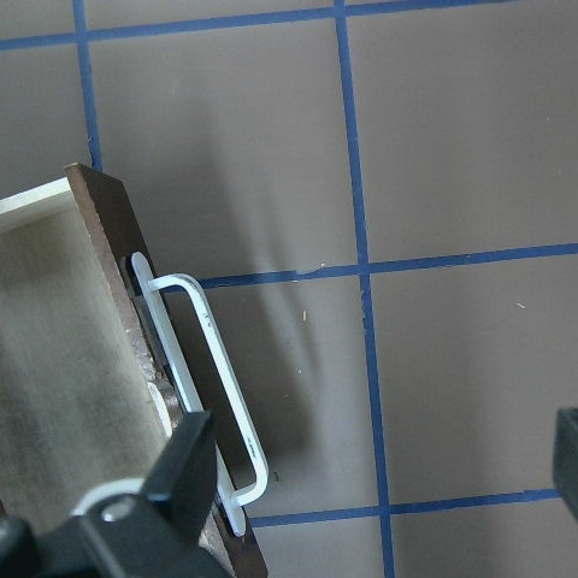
Q1. In the gripper frame, what is the left/right and up/down move toward the handle? Use millimetres.
A1. 93 mm to the left, 155 mm down

Q2. Looking down the gripper's axis, how far ahead of the tips is the handle? Use millimetres.
A2. 205 mm

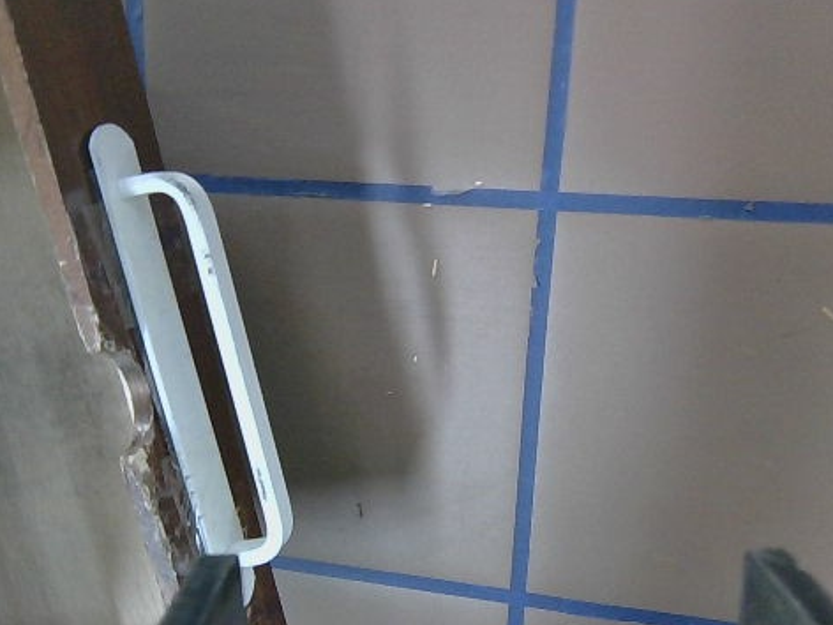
Q3. In the gripper frame, what is the left/right and up/down move toward the handle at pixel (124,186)? Use millimetres.
A3. 133 mm to the left, 74 mm up

Q4. Looking down the gripper's axis, how far ahead of the tips is the handle? Use millimetres.
A4. 174 mm

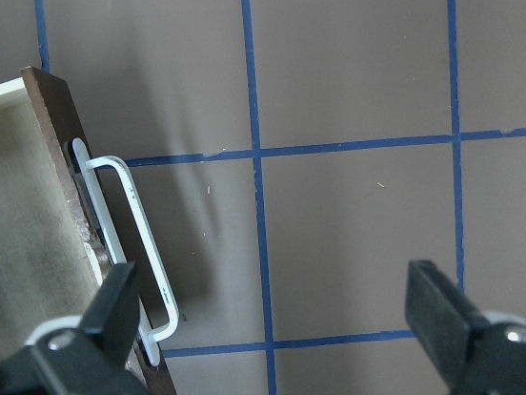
Q5. In the gripper frame, what is the left/right and up/down move toward the handle? Use millimetres.
A5. 94 mm to the left, 157 mm down

Q6. Looking down the gripper's axis, how far ahead of the tips is the handle? Use millimetres.
A6. 201 mm

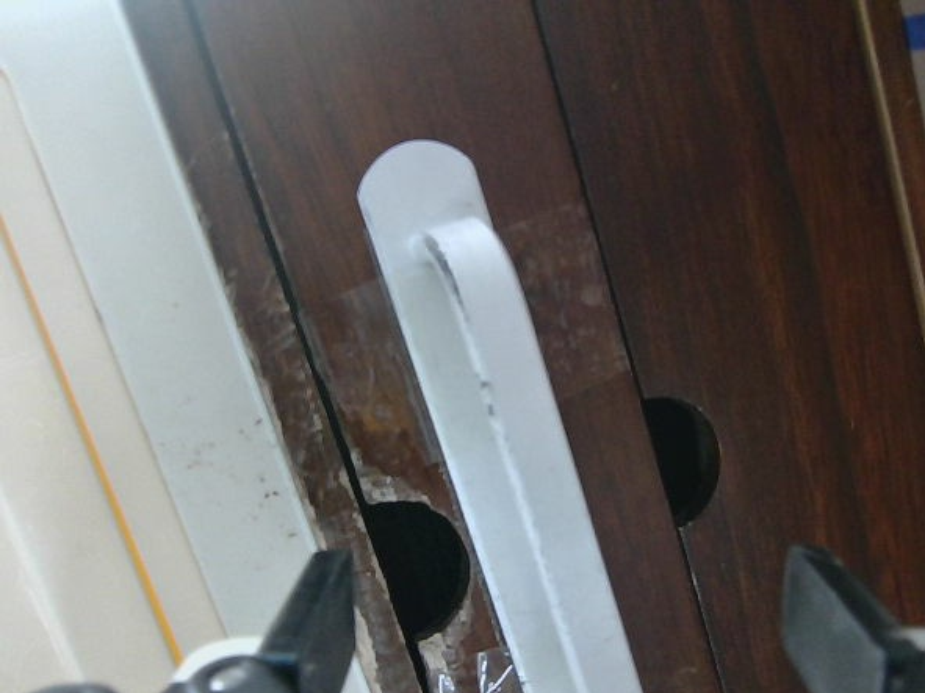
Q7. In the gripper frame, what is the left/right and up/down move toward the handle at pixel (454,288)? Use millimetres.
A7. 24 mm to the left, 57 mm up

